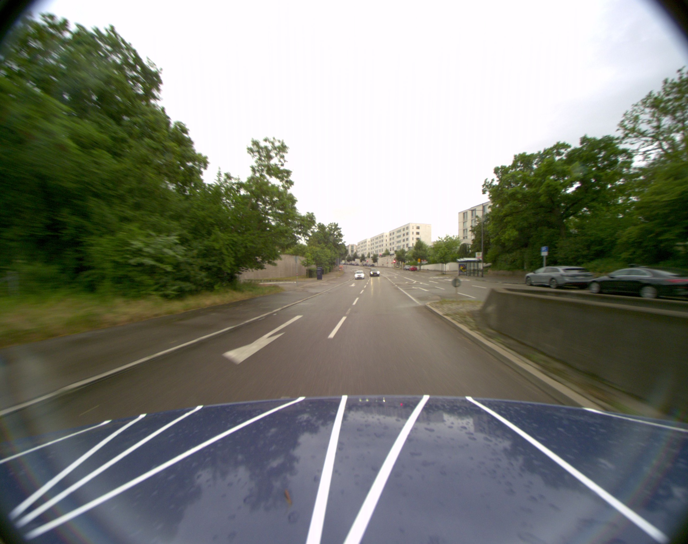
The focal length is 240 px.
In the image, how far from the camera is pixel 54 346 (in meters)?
5.52

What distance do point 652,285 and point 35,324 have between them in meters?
21.0

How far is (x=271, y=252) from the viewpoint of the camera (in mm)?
16486

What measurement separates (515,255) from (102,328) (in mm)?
41934

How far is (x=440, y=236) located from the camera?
69913 millimetres

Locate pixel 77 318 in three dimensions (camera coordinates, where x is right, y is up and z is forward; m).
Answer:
(-7.28, -1.18, 6.55)

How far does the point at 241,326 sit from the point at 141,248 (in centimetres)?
467

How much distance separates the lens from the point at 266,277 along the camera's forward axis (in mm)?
42274

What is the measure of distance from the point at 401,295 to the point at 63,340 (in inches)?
580

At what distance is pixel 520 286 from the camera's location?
20057 millimetres

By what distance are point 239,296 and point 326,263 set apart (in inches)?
1470

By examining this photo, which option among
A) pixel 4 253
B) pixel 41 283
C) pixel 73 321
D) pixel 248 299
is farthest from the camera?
pixel 248 299

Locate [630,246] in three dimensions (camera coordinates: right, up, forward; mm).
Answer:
(21683, 2177, 18388)

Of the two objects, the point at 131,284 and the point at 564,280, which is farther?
the point at 564,280

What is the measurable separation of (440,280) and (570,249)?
43.6ft

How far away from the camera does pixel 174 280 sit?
10.3 metres

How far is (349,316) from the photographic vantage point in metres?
9.45

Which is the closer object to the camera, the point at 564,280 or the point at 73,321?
the point at 73,321

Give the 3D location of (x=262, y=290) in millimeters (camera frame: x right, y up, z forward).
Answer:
(-6265, -1219, 18163)

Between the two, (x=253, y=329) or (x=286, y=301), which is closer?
(x=253, y=329)

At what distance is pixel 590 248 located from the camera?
25.1m

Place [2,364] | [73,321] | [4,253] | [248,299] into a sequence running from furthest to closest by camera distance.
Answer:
1. [248,299]
2. [4,253]
3. [73,321]
4. [2,364]

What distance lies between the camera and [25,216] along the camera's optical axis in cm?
762
